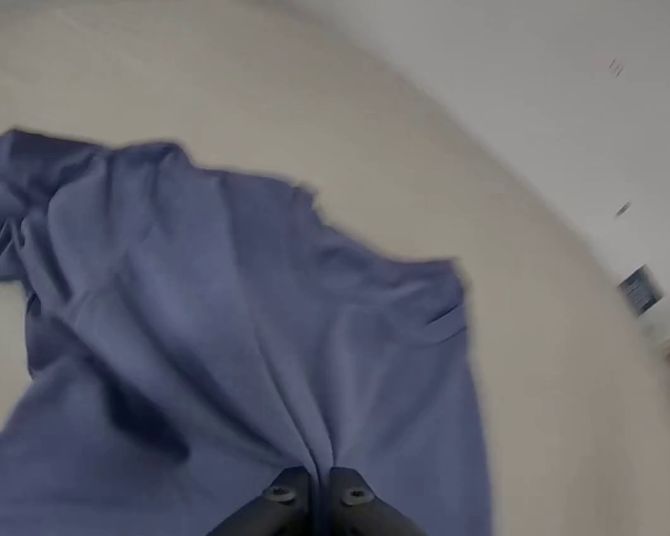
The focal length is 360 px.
Input: Could you estimate how much farther the point at column 531, row 213 is from the camera than the point at column 408, row 507?
a. 0.96 m
b. 0.56 m
Output: b
Input: Work out how far the point at column 544, row 444 is from the camera's viewpoint.
a. 0.43 m
b. 0.63 m
c. 0.20 m
d. 0.29 m
Output: d
Input: Which has the larger depth value, the point at column 441, row 283 or the point at column 332, row 365?
a. the point at column 332, row 365
b. the point at column 441, row 283
Output: b
Input: Is it more than 0.3 m from the camera to the point at column 361, row 392?
a. Yes
b. No
Output: b
Input: So how far away from us is the point at column 334, row 424 in this picture?
a. 0.12 m
b. 0.19 m
Output: b
Input: What's the distance between the point at column 334, row 424 and the point at column 361, row 392?
a. 0.10 m
b. 0.02 m
c. 0.05 m
d. 0.03 m
Output: d
Input: Estimate the distance that separates the point at column 544, row 444 and the point at column 408, row 507.
a. 0.07 m
b. 0.04 m
c. 0.21 m
d. 0.12 m
Output: c
